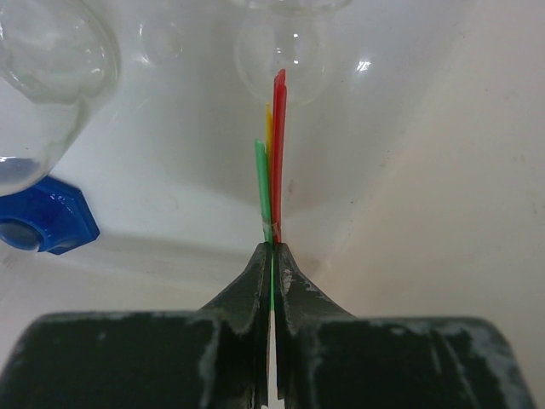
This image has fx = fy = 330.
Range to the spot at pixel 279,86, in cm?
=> 12cm
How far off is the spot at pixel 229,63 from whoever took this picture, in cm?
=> 12cm
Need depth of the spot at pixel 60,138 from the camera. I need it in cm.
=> 14cm
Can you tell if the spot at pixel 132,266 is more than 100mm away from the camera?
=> yes
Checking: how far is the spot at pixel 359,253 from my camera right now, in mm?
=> 185mm
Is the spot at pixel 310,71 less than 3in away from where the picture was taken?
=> no
